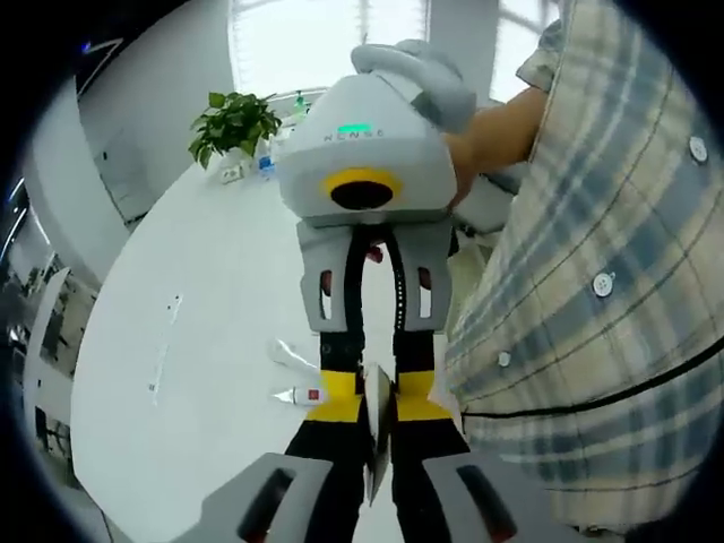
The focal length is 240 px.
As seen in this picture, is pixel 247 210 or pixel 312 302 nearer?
pixel 312 302

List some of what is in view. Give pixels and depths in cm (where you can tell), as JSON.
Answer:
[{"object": "thin strip", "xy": [164, 353]}, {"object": "potted plant", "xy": [232, 122], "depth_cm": 55.5}, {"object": "white table", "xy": [204, 294], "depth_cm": 43.7}]

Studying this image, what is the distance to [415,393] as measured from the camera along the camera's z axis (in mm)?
118

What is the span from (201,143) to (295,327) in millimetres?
838

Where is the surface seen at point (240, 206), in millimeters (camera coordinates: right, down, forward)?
(-410, -248, 629)

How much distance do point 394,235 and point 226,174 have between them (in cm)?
91.4

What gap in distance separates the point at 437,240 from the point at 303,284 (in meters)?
0.075

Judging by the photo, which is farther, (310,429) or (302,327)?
(302,327)

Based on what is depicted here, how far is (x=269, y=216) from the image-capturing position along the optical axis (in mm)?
586

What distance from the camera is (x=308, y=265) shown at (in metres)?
0.126

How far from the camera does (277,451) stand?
270 millimetres

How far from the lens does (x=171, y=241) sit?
1.833 feet

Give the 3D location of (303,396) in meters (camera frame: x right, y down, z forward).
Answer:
(-0.097, 0.155, 0.302)

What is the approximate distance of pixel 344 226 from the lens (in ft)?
0.400

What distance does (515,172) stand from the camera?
1.127 m

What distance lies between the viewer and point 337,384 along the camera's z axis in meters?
0.123

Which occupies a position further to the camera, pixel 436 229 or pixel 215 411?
pixel 215 411

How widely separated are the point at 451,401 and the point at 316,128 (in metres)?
0.366
